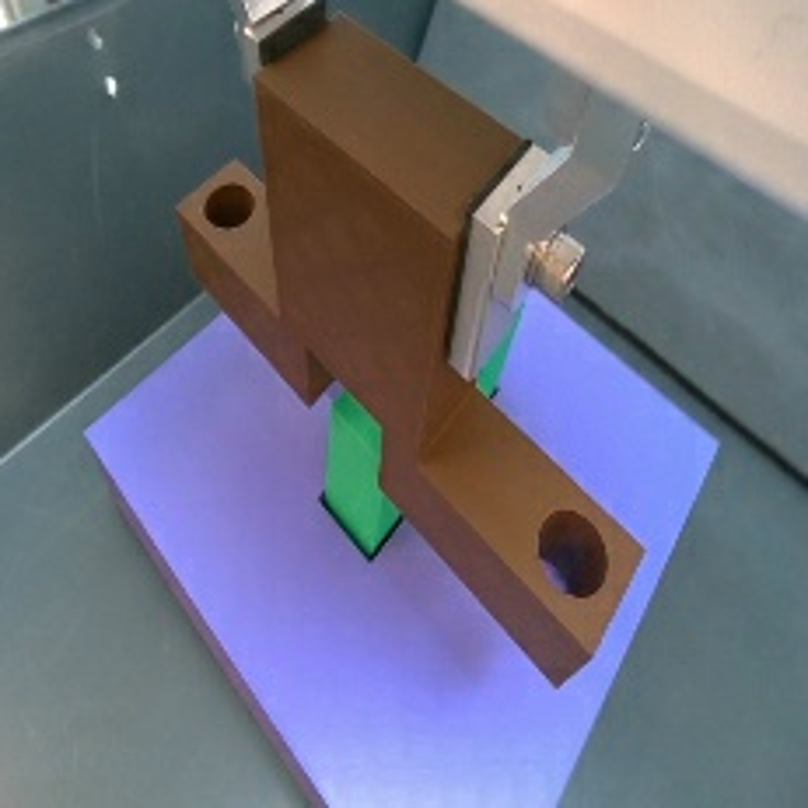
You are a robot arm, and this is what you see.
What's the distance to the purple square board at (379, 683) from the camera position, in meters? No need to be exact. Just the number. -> 0.22
